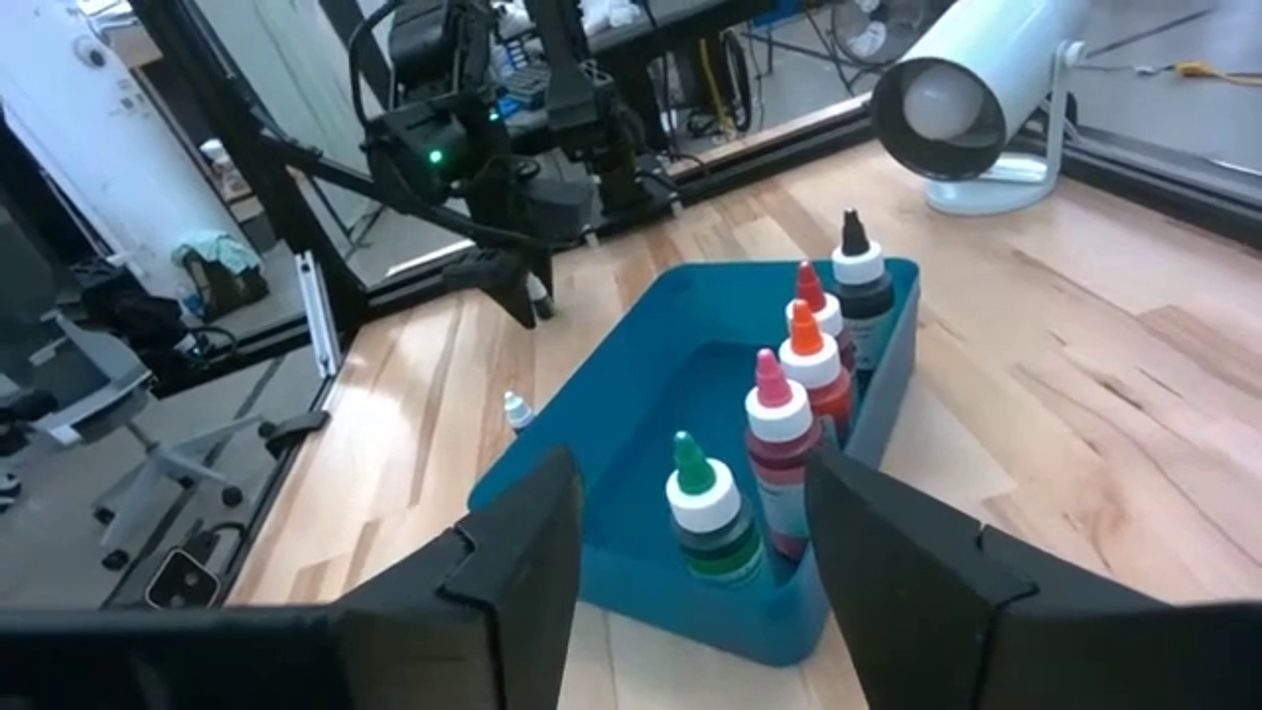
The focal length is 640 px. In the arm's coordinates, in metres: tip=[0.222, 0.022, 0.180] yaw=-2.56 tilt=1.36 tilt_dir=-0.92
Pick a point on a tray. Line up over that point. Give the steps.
Tray: at (663, 381)
Going straight down, the gripper lands: below the picture
Offset right in the picture ≈ -0.046 m
Offset up in the picture ≈ 0.314 m
Picture right, in the arm's axes = (cos(yaw), sin(yaw)) = (cos(-2.56), sin(-2.56)) = (-0.836, -0.549)
Picture up, in the arm's axes = (-sin(yaw), cos(yaw)) = (0.549, -0.836)
Move = offset right × picture right + offset up × picture up = -0.046 × (-0.836, -0.549) + 0.314 × (0.549, -0.836) = (0.211, -0.237) m
New position = tip + move = (0.222, 0.022) + (0.211, -0.237) = (0.433, -0.215) m
Length of the move = √(0.211² + (-0.237)²) = 0.317 m
Lined up before the move (within 0.02 m)? 0.317 ≥ 0.02, so no
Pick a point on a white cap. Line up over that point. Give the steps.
White cap: at (702, 511)
Going straight down, the gripper lands: below the picture
Offset right in the picture ≈ -0.014 m
Offset up in the picture ≈ 0.094 m
Picture right, in the arm's axes = (cos(yaw), sin(yaw)) = (cos(-2.56), sin(-2.56)) = (-0.836, -0.549)
Picture up, in the arm's axes = (-sin(yaw), cos(yaw)) = (0.549, -0.836)
Move = offset right × picture right + offset up × picture up = -0.014 × (-0.836, -0.549) + 0.094 × (0.549, -0.836) = (0.063, -0.071) m
New position = tip + move = (0.222, 0.022) + (0.063, -0.071) = (0.285, -0.049) m
Length of the move = √(0.063² + (-0.071)²) = 0.095 m
Lined up before the move (within 0.02 m)? 0.095 ≥ 0.02, so no
